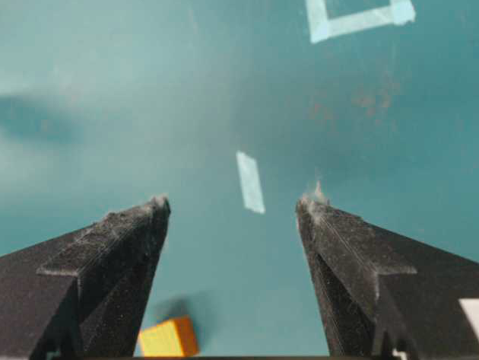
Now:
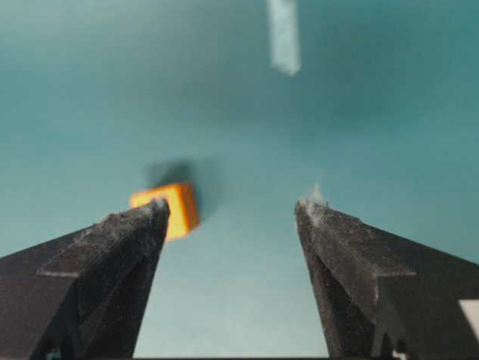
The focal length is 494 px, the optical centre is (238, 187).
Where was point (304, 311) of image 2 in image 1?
out of view
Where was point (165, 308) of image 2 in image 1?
out of view
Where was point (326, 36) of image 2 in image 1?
[282, 196]
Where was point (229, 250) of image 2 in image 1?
out of view
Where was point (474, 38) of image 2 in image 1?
[396, 181]
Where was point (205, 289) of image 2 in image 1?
out of view
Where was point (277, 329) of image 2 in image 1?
out of view
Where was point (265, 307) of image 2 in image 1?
out of view
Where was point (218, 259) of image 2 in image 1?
out of view
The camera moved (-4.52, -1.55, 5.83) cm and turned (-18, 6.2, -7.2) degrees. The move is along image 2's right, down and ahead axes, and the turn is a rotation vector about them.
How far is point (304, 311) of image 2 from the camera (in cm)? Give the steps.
Match in image 1: out of view, so can't triangulate
Depth ≈ 26.2 cm
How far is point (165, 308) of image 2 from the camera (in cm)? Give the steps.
Match in image 1: out of view, so can't triangulate
Depth ≈ 27.2 cm
